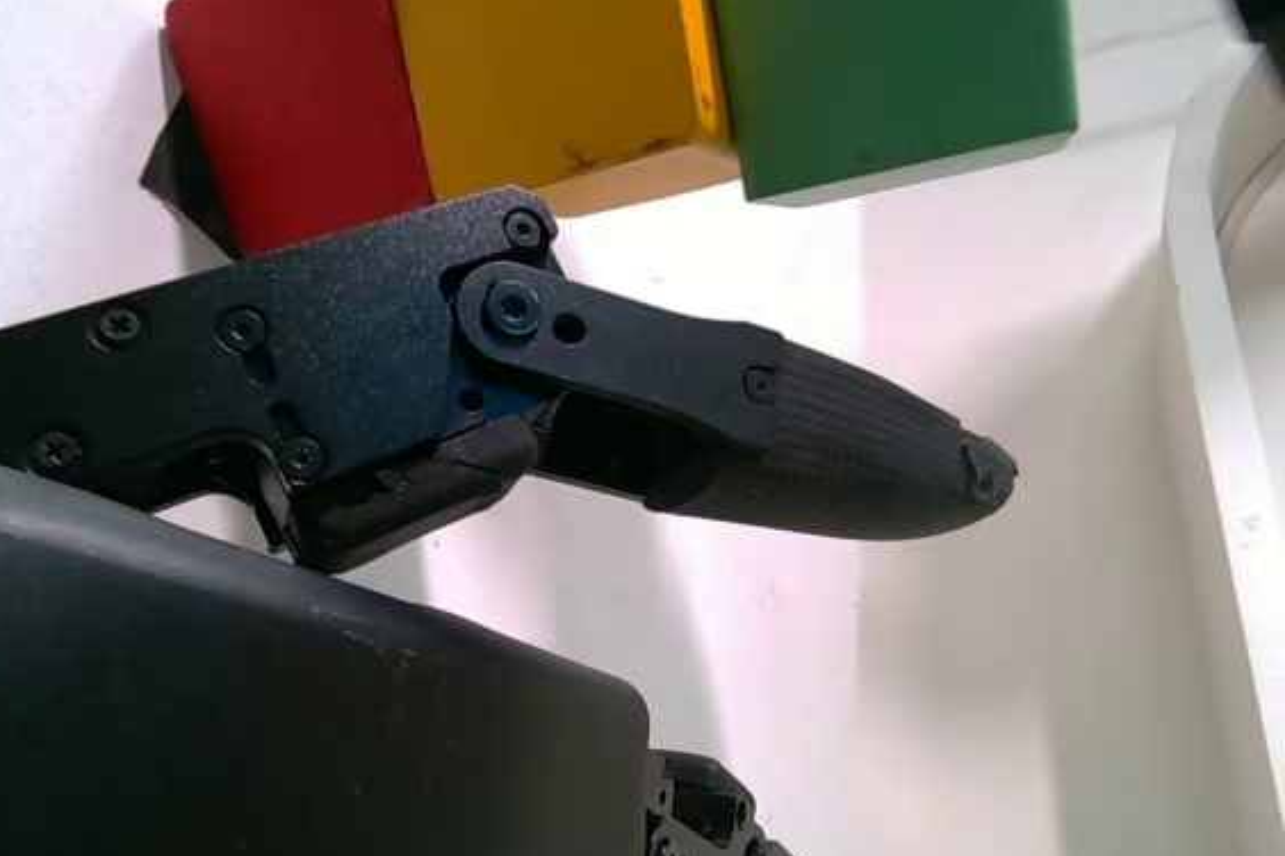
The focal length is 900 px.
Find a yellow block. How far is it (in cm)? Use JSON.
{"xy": [559, 35], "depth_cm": 13.4}
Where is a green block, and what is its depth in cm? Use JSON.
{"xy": [898, 51], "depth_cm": 12.8}
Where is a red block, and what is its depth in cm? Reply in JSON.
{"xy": [285, 44], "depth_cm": 15.1}
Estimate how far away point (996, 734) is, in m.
0.693
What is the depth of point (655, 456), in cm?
9.7
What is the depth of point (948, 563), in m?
0.759
